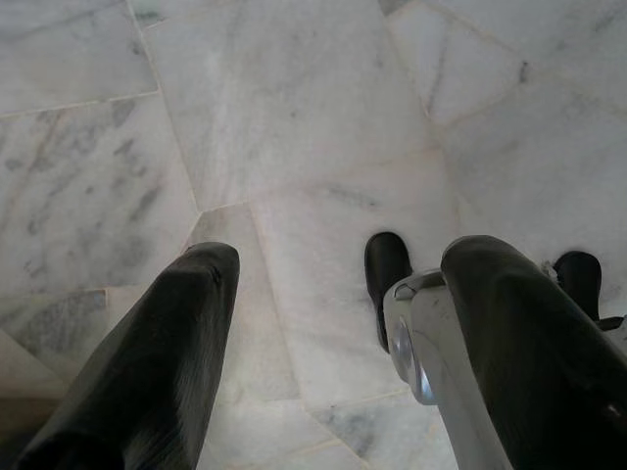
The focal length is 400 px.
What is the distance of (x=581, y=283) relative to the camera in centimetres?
59.0

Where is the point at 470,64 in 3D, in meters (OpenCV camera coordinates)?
(0.243, -0.262, 0.600)

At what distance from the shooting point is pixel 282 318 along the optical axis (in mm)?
643

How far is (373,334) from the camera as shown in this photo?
0.632 meters

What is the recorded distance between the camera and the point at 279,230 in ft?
2.090

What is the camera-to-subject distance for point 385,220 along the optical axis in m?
0.622

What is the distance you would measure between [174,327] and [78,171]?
2.336 feet

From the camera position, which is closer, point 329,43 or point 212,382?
point 212,382

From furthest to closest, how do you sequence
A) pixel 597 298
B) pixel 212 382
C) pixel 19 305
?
1. pixel 19 305
2. pixel 597 298
3. pixel 212 382

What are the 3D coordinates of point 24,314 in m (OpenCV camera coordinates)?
(-0.500, 0.139, 0.683)

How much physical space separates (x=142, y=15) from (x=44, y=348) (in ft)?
1.925

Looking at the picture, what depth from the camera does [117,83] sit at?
64.6cm

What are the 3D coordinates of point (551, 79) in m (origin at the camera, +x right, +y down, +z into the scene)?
(0.363, -0.236, 0.592)

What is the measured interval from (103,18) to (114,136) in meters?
0.193

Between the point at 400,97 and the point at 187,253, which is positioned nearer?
the point at 187,253

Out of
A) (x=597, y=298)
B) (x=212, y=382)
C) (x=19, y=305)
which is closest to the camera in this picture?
(x=212, y=382)

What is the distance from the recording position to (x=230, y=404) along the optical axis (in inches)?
25.97

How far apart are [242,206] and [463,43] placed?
42.7 cm

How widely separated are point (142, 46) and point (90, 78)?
10.3 cm

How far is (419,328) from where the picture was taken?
0.266 m

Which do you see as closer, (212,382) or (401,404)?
(212,382)

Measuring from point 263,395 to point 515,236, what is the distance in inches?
18.85

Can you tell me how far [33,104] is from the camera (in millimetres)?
662
